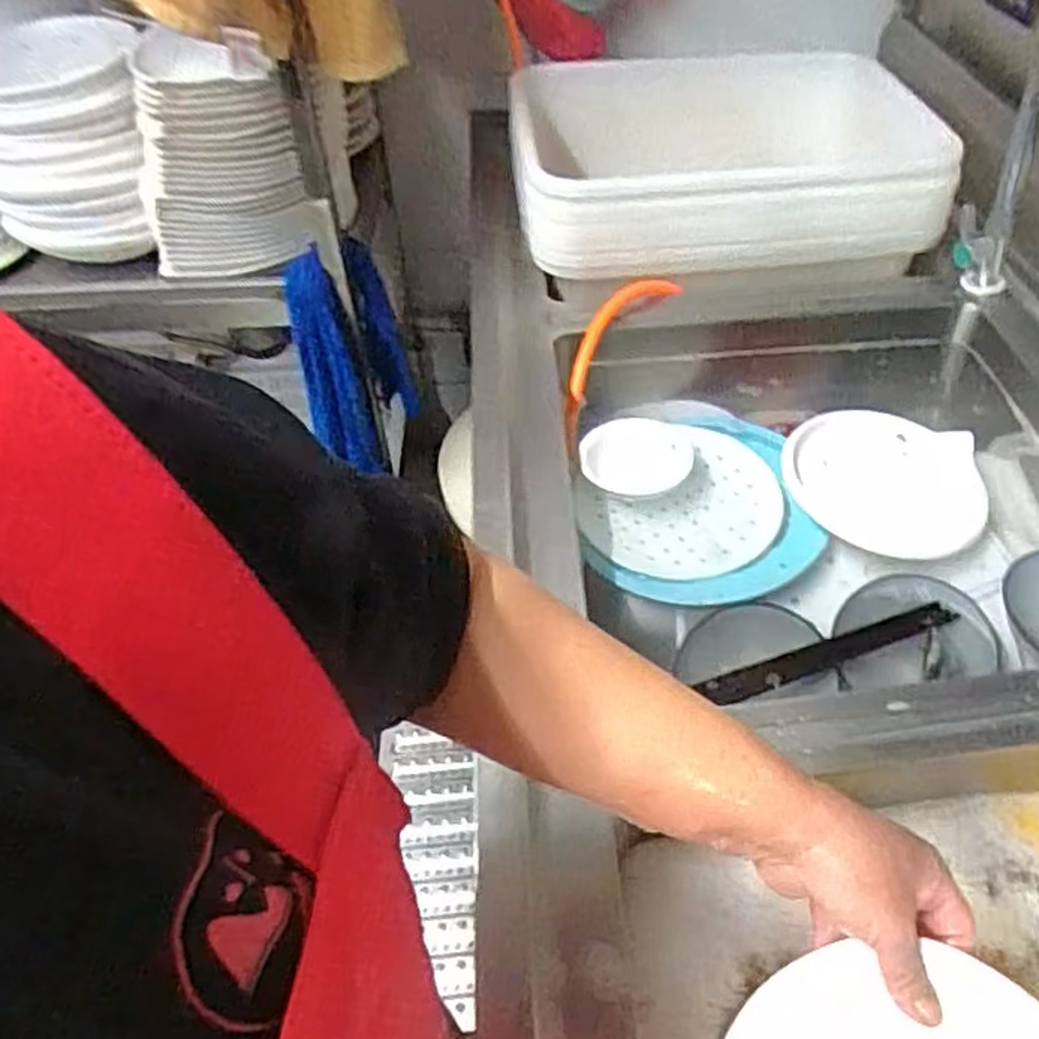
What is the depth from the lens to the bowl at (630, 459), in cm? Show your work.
Edges: (578, 458), (696, 458)
Real span across the line of sight ~ 12.1 cm
Span in pixels = 696 - 578 = 118 px
Focal length ~ 850 px
Distance from the camera = focal length * real span / span in pixels = 850 * 12.1 / 118 = 87.2 cm
